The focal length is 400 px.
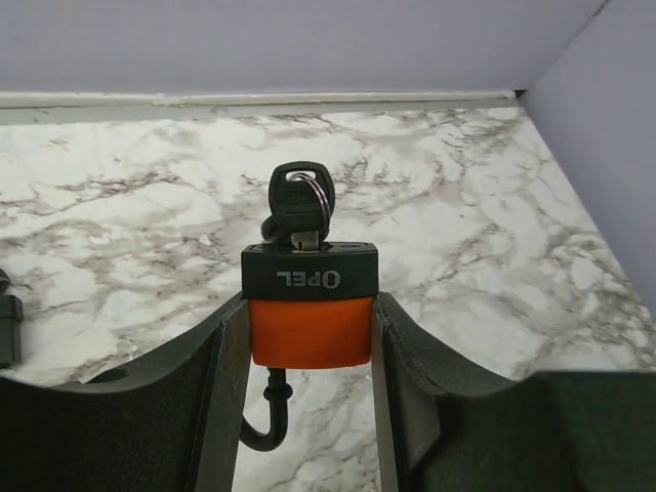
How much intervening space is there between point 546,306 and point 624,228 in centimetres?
20.7

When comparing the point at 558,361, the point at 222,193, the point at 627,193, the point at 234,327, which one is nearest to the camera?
the point at 234,327

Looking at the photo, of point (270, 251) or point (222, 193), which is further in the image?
point (222, 193)

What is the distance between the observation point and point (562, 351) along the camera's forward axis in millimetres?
441

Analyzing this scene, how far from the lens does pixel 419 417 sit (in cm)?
6.9

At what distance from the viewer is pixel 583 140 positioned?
59.1 centimetres

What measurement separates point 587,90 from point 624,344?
0.360 meters

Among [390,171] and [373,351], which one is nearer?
[373,351]

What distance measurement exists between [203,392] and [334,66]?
477mm

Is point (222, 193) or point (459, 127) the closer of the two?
point (222, 193)

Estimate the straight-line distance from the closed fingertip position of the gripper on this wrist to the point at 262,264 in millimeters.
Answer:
27

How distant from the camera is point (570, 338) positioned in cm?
45.2

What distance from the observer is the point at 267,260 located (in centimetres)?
13.1

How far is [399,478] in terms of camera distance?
89 mm

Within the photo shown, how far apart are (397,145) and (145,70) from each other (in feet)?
0.962

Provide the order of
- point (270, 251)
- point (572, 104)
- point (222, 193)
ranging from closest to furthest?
point (270, 251) → point (222, 193) → point (572, 104)

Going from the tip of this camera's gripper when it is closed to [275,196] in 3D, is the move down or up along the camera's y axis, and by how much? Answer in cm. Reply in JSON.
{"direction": "up", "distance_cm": 3.7}

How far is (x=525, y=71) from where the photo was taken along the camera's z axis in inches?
24.36

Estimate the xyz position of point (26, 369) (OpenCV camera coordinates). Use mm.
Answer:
(-220, 85, 286)

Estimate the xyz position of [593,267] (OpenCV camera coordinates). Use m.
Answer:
(0.339, 0.020, 0.515)

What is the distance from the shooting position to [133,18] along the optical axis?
357mm

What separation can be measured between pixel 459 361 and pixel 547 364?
410 mm

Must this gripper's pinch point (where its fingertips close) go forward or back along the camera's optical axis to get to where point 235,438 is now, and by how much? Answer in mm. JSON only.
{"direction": "back", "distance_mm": 37}

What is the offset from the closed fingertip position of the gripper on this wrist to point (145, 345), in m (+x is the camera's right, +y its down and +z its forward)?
(-0.141, 0.056, 0.167)

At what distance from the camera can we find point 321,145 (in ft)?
1.520

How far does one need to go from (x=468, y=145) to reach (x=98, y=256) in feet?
1.509

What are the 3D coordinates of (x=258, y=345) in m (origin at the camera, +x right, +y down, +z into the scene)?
(-0.025, 0.032, 0.136)
